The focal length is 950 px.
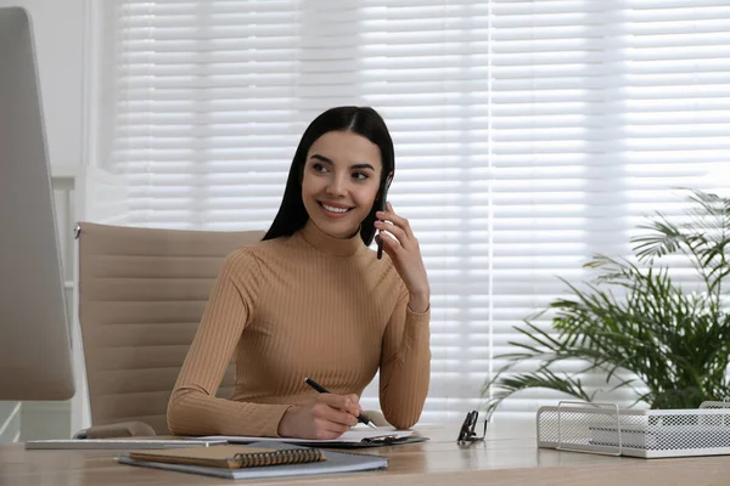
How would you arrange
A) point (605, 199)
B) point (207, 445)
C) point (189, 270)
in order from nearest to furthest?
point (207, 445) < point (189, 270) < point (605, 199)

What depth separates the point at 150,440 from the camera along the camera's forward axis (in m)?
1.42

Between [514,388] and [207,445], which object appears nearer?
[207,445]

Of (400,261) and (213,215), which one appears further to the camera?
(213,215)

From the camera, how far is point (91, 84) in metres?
3.73

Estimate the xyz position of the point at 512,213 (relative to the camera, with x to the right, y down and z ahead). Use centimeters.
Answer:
(56, -11, 357)

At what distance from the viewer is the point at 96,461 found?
119 cm

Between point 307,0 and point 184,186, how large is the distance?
2.89ft

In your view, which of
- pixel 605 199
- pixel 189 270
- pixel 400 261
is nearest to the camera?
pixel 400 261

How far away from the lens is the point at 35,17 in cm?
366

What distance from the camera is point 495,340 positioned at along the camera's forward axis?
3539 mm

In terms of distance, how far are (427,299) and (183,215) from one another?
2.05 m

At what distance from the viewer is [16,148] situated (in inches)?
32.8

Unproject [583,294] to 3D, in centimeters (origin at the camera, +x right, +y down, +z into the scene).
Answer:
(79, 19, 344)

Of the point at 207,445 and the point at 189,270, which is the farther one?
the point at 189,270

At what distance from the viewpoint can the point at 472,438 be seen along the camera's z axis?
145 cm

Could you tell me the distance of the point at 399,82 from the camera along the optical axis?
3.67 m

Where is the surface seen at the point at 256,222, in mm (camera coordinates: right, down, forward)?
(-424, -78, 3691)

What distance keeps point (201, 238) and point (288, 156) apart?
1328mm

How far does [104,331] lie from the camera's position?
2.22 metres

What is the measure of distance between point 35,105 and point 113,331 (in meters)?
1.48

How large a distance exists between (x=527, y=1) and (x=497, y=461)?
2762 millimetres

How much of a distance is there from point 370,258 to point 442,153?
162cm
